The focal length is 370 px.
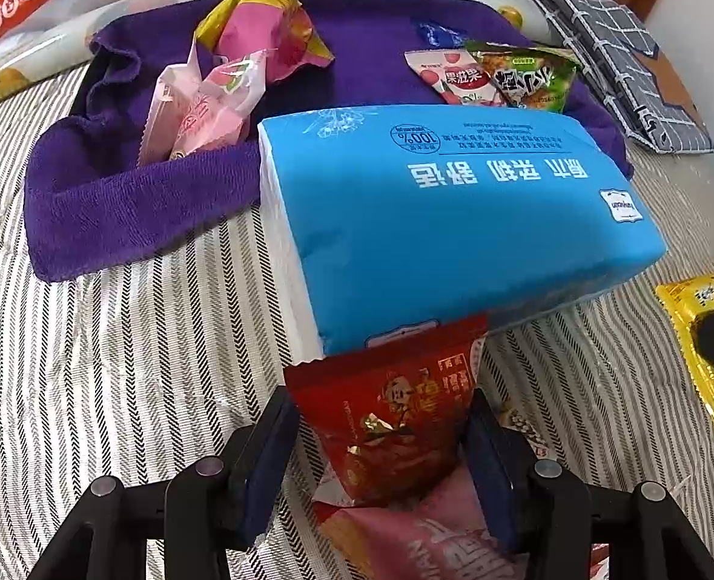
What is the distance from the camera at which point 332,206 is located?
9.7cm

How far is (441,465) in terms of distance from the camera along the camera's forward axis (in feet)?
0.315

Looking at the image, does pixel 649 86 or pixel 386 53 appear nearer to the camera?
pixel 386 53

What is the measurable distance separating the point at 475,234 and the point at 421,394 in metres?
0.046

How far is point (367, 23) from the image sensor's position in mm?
257

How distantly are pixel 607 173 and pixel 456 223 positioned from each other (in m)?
0.091

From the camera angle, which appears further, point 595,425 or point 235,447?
point 595,425

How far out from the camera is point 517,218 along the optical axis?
0.105m

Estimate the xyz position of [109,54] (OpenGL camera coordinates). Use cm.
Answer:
(-17.0, 16.0, -17.3)

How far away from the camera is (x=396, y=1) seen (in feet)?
0.834

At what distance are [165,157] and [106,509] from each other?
13.9 cm

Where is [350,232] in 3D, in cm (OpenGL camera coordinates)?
(-0.2, 1.5, -9.4)

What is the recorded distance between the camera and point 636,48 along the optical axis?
0.333 metres

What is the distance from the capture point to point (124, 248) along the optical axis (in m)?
0.133

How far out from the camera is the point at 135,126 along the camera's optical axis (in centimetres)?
17.6

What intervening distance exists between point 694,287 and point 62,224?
253mm

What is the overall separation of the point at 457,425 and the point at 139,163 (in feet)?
0.524

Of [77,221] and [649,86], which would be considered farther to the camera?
[649,86]

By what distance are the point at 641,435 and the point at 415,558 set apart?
142 mm

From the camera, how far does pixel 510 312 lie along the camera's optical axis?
4.18 inches

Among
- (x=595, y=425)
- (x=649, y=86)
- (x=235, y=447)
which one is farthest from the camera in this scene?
(x=649, y=86)

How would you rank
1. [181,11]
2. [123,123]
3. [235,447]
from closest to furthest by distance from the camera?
[235,447]
[123,123]
[181,11]

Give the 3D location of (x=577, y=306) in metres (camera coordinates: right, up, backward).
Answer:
(0.112, -0.008, -0.166)
